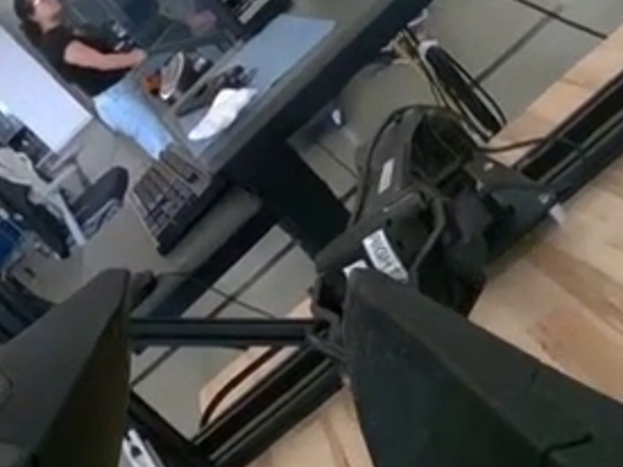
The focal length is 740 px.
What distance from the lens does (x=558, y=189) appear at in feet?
2.355

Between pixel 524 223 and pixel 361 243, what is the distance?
1.038 feet

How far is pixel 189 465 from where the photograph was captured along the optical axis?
2.444 ft

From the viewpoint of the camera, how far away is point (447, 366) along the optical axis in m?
0.081

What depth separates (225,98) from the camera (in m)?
1.247

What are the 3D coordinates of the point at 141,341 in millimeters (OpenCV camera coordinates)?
(-164, 103, 698)

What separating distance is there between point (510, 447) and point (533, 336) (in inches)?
22.67

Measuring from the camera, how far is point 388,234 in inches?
16.75

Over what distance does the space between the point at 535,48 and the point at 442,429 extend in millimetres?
3373

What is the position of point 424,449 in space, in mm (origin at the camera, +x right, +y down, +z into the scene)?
(12, 24, 88)

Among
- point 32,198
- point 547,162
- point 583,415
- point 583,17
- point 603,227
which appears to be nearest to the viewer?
point 583,415

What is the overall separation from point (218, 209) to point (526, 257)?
1.941 ft

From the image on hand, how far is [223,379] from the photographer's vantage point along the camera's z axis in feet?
2.839

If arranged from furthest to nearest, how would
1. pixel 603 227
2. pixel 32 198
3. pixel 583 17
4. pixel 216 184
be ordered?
pixel 32 198
pixel 583 17
pixel 216 184
pixel 603 227

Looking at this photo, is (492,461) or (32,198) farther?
(32,198)

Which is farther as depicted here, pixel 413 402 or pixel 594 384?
pixel 594 384

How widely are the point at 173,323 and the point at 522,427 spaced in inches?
26.02

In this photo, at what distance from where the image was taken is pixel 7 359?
7.3 centimetres

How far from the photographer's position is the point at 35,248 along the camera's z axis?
4.343m

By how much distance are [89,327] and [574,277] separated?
60.5cm

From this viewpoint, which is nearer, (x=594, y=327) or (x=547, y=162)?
(x=594, y=327)

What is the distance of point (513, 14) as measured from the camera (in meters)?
3.628

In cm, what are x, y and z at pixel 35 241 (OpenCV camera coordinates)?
(-169.6, 5.6, 432.8)
